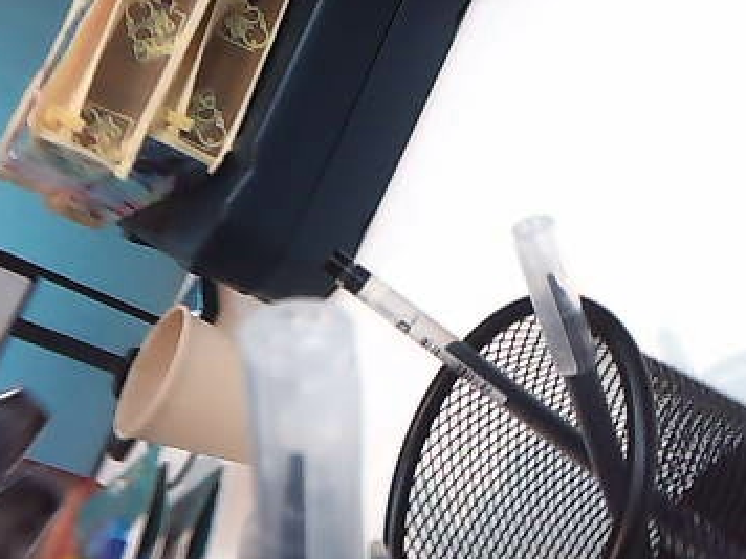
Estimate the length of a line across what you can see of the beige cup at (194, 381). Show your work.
True size ≈ 6.5 cm
Edges: (180, 447), (207, 324)
Apparent size = √((207 − 180)² + (447 − 324)²) = 126 px
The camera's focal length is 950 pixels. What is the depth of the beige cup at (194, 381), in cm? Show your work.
Depth = focal length × true size ÷ apparent size = 950 × 6.5 ÷ 126 = 49.0 cm
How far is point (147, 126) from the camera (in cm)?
57.3
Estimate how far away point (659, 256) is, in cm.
35.5
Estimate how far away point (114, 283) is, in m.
3.007
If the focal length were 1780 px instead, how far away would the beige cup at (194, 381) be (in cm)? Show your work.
Depth = focal length × true size ÷ apparent size = 1780 × 6.5 ÷ 126 = 91.8 cm
